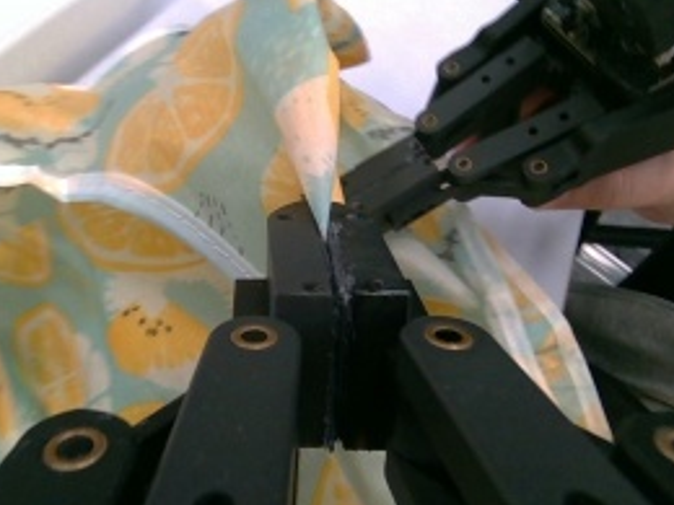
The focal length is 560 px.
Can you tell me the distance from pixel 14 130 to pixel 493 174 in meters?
0.16

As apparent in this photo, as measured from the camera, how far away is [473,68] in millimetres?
209

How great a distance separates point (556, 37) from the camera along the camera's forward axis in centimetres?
19.9

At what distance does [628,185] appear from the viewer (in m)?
0.21

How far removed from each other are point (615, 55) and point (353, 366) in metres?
0.15

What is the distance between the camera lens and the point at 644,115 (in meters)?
0.18

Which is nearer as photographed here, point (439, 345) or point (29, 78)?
point (439, 345)

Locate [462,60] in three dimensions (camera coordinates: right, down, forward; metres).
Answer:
(0.044, -0.069, 0.210)

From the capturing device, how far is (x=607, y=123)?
181 millimetres

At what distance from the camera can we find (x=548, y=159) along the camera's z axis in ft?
0.61

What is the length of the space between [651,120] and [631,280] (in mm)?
296

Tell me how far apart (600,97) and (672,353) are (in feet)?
0.86

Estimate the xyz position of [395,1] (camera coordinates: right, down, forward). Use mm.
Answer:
(39, -174, 394)

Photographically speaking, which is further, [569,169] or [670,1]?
[569,169]

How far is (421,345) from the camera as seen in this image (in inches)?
2.92

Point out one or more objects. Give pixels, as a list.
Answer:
- fabric (138,190)

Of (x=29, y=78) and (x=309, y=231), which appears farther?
(x=29, y=78)

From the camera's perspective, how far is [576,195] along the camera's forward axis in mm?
209
